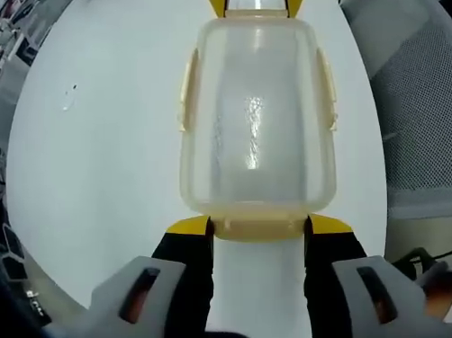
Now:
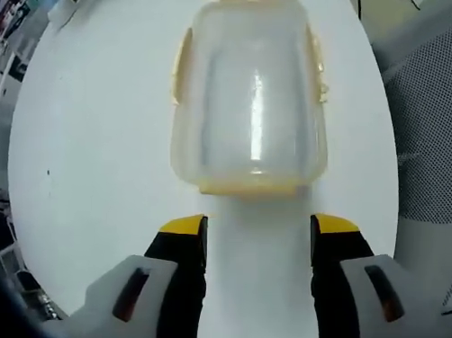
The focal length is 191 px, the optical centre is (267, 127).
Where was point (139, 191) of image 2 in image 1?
[175, 70]
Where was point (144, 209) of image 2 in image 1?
[176, 81]
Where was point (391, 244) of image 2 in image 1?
[373, 120]
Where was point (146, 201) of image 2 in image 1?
[179, 75]
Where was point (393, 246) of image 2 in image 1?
[375, 122]
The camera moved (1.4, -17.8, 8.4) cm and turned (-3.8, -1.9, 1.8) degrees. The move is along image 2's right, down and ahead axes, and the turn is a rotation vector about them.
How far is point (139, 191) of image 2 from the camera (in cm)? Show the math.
In image 1: (175, 70)
Lens distortion: too large to triangulate
Estimated depth ≈ 17.9 cm
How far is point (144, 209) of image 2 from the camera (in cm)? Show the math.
In image 1: (176, 81)
Lens distortion: too large to triangulate
Estimated depth ≈ 17.4 cm
